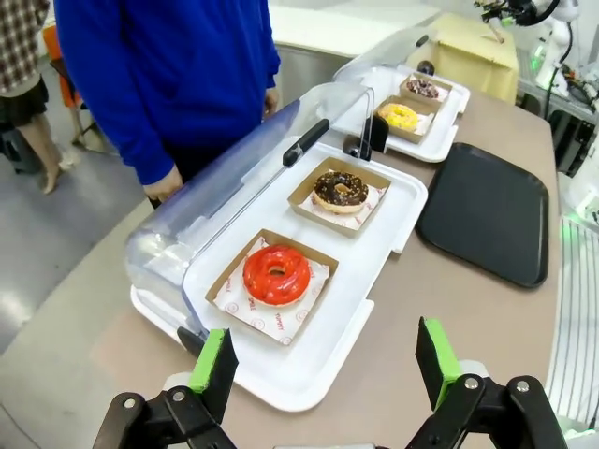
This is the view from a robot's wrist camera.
camera depth of pixel 86,409: 1.11 m.
pixel 55,293 camera range: 1.50 m.
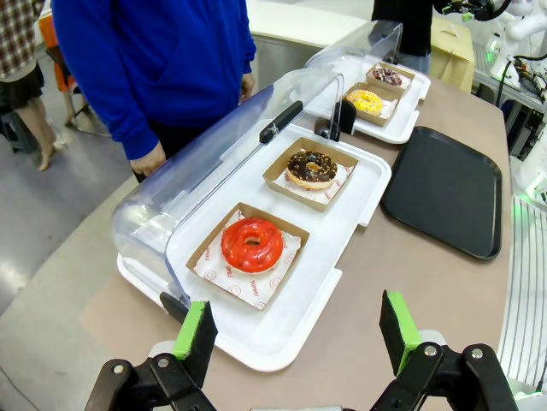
camera depth of pixel 105,198: 1.82 m.
pixel 21,211 camera range: 1.74 m.
